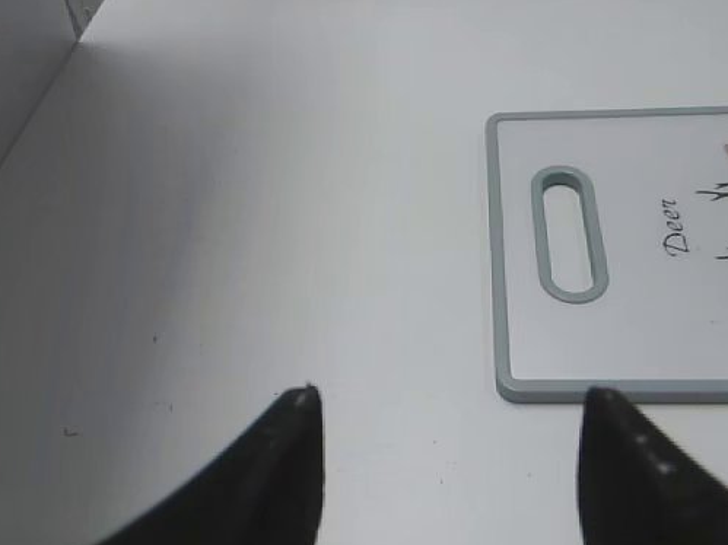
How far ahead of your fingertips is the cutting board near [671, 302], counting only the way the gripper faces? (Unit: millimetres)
Still 276 millimetres.
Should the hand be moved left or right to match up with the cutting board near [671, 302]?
right
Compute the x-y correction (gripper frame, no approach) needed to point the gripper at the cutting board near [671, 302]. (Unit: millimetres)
Go 131 millimetres right and 100 millimetres down.
